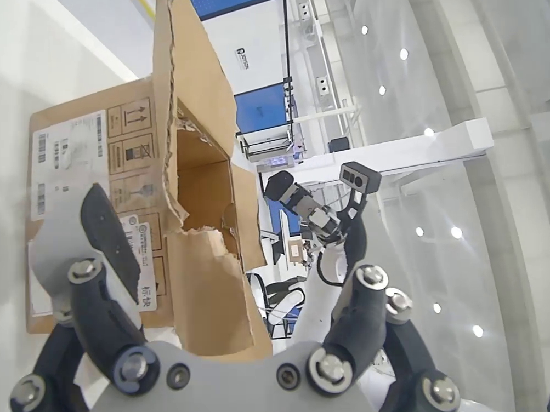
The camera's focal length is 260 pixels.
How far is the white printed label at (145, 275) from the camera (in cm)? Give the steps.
True size ≈ 8.4 cm
Edges: (133, 214), (152, 310)
Apparent size = √((152 - 133)² + (310 - 214)²) = 98 px
Depth = focal length × true size / apparent size = 260 × 8.4 / 98 = 22.3 cm
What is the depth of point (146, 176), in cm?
23.8
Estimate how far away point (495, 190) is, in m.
5.23
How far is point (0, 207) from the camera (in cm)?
24.3
